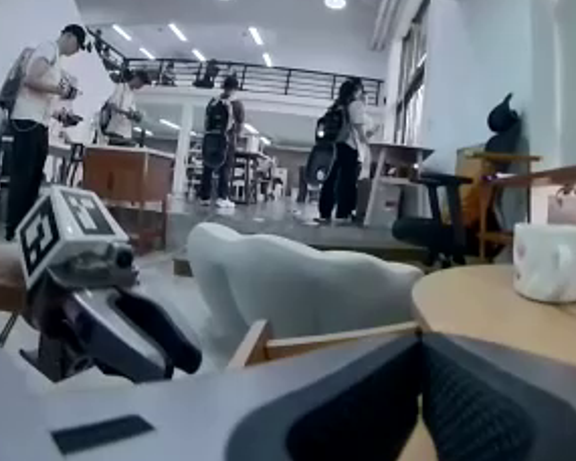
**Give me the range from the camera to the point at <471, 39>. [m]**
1.94m

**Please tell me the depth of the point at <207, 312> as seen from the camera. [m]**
1.57m

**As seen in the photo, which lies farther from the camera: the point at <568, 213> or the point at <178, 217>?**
the point at <178, 217>

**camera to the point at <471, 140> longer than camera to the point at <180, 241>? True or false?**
false

